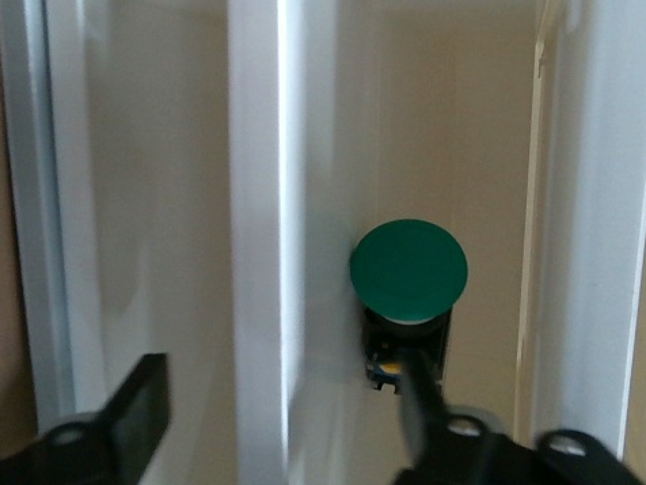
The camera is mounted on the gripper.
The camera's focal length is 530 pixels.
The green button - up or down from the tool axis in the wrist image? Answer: up
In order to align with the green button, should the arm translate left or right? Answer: right
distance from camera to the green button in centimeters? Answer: 17 cm
